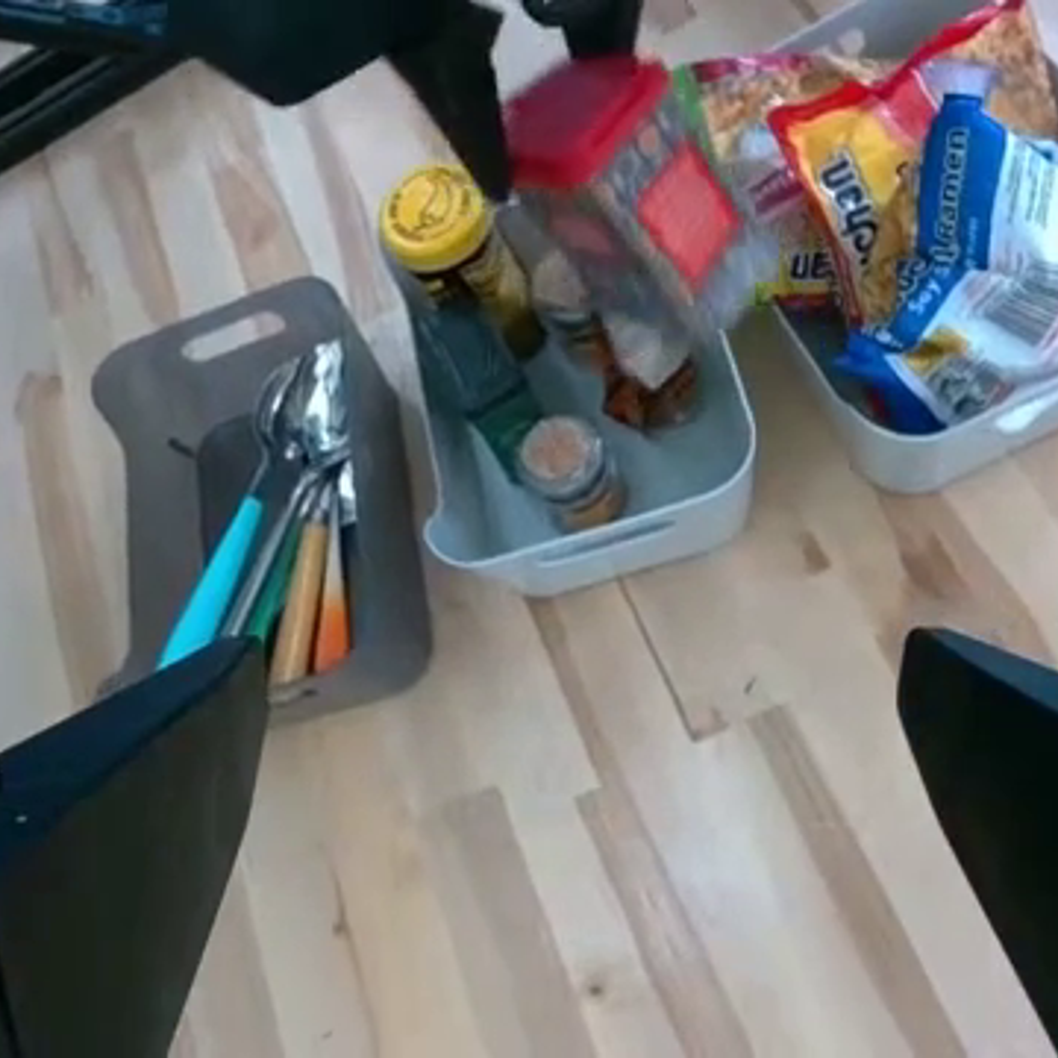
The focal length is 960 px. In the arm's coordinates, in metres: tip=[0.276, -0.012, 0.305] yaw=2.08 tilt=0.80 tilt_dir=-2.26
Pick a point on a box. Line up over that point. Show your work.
Box: pixel (627, 180)
Going straight down, the gripper lands at: (824, 839)
Offset right in the image ≈ -0.022 m
Offset up in the image ≈ 0.178 m
Image right, in the arm's axes = (cos(yaw), sin(yaw)) = (cos(2.08), sin(2.08)) = (-0.487, 0.873)
Image up, in the arm's axes = (-sin(yaw), cos(yaw)) = (-0.873, -0.487)
Move = offset right × image right + offset up × image up = -0.022 × (-0.487, 0.873) + 0.178 × (-0.873, -0.487) = (-0.145, -0.106) m
Goal = tip + move = (0.276, -0.012) + (-0.145, -0.106) = (0.131, -0.118) m
Length of the move = √((-0.145)² + (-0.106)²) = 0.180 m
Lined up before the move (within 0.02 m)? 0.180 ≥ 0.02, so no
